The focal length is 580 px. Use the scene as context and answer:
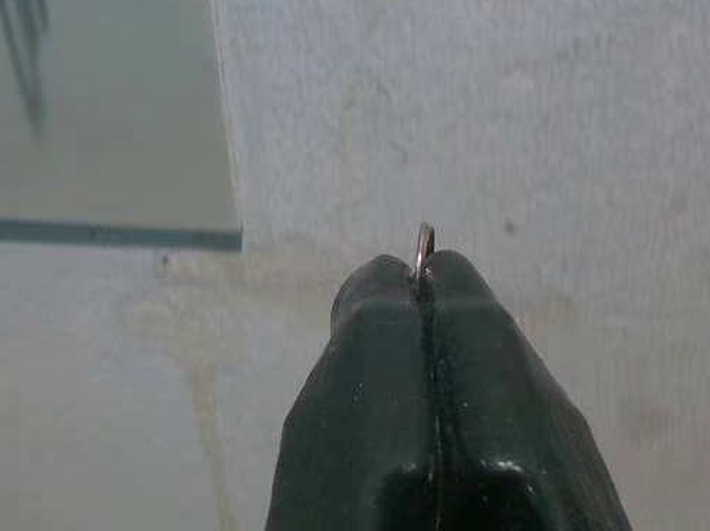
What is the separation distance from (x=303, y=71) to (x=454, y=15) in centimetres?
5.1

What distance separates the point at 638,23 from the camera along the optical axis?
161 mm

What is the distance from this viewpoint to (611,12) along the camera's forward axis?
0.530 ft

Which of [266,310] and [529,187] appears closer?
[529,187]

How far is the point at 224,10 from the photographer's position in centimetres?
18.7

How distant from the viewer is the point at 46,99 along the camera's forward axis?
0.712 ft

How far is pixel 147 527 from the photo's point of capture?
1.029 ft

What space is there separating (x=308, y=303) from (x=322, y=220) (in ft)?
0.12

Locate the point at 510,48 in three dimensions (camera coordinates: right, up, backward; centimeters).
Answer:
(4.6, 6.5, -17.2)

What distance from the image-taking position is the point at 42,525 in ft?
1.11

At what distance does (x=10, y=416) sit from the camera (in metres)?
0.30

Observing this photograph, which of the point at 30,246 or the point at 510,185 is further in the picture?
the point at 30,246

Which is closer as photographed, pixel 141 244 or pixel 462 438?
pixel 462 438

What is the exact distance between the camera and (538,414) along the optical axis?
0.06 metres

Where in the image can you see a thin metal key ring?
(426, 248)

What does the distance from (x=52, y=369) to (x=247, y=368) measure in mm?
104

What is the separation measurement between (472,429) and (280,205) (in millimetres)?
161

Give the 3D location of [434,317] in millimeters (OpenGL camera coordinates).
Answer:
(11, -7, -77)
